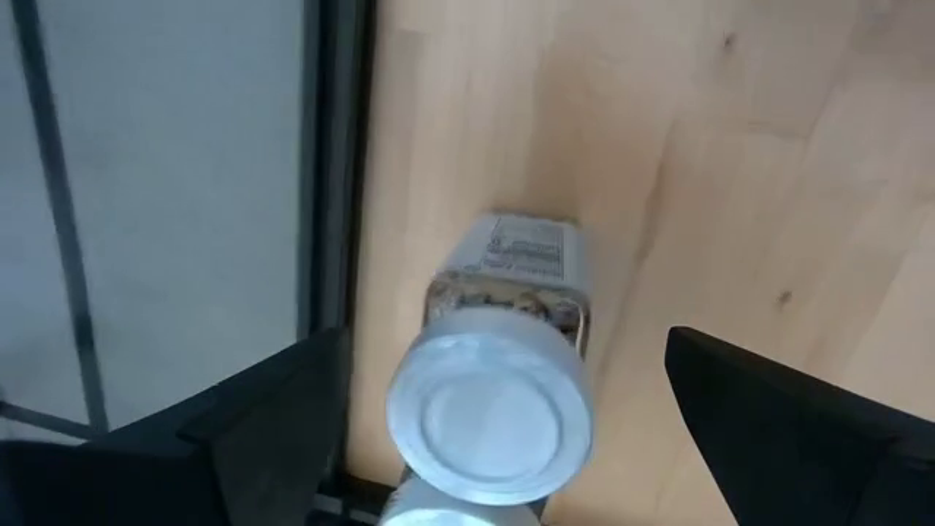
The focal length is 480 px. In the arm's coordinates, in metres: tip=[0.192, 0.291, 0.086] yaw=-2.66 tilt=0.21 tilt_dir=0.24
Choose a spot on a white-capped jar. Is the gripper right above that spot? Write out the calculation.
White-capped jar: pixel (488, 401)
Going straight down, the gripper lands at: (515, 350)
Offset right in the image ≈ -0.003 m
Offset up in the image ≈ -0.003 m
Image right, in the arm's axes = (cos(yaw), sin(yaw)) = (cos(-2.66), sin(-2.66)) = (-0.886, -0.463)
Image up, in the arm's axes = (-sin(yaw), cos(yaw)) = (0.463, -0.886)
Move = offset right × image right + offset up × image up = -0.003 × (-0.886, -0.463) + (-0.003) × (0.463, -0.886) = (0.001, 0.004) m
Target = tip + move = (0.192, 0.291) + (0.001, 0.004) = (0.193, 0.295) m
Distance to move = √(0.001² + 0.004²) = 0.004 m
Lined up (within 0.02 m)? 0.004 < 0.02, so yes
